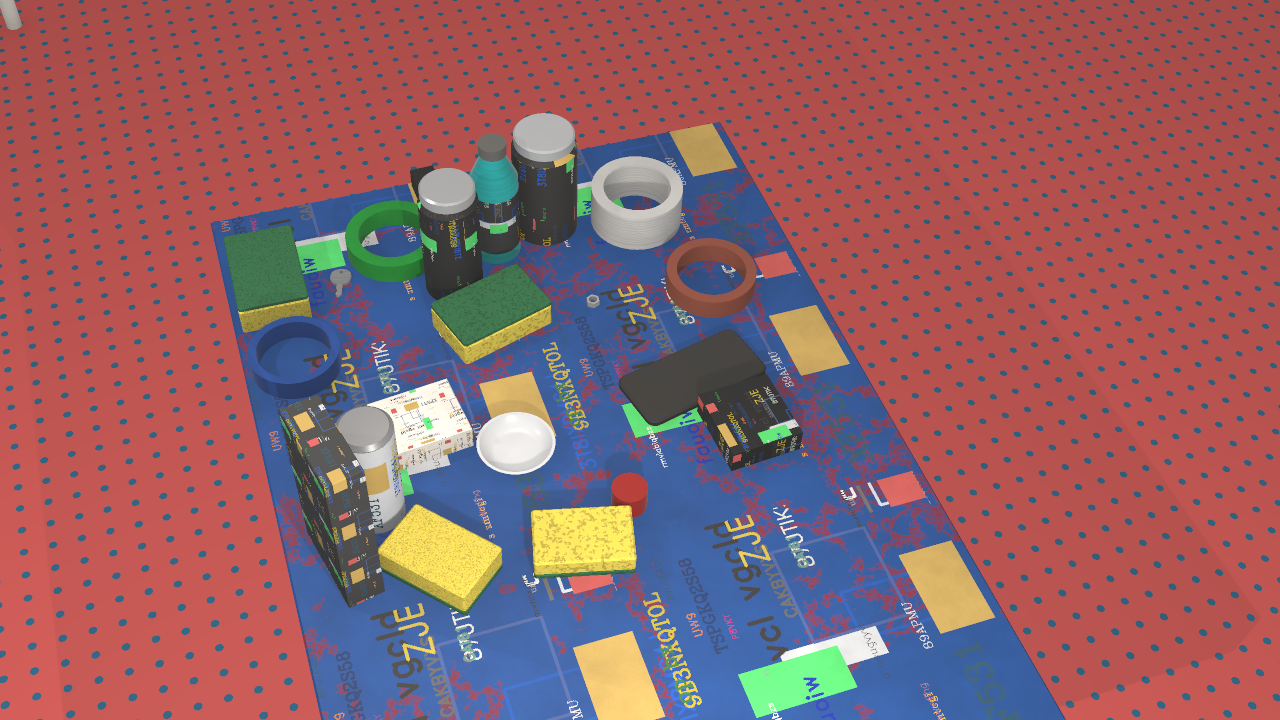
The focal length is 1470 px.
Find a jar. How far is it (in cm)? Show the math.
Position in the image: (449, 231)
Edges: (444, 168), (456, 290)
Span in pixels = sqrt((456 - 444)**2 + (290 - 168)**2) = 123 px
Real span ~ 13.4 cm
Depth = focal length * real span / span in pixels = 1470 * 13.4 / 123 = 160.1 cm
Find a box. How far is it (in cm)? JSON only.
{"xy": [427, 423], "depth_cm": 144.2}
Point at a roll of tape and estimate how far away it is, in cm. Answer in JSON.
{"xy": [379, 263], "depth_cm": 158.9}
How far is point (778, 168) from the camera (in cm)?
265.7
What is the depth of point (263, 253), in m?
1.573
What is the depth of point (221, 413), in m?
2.241
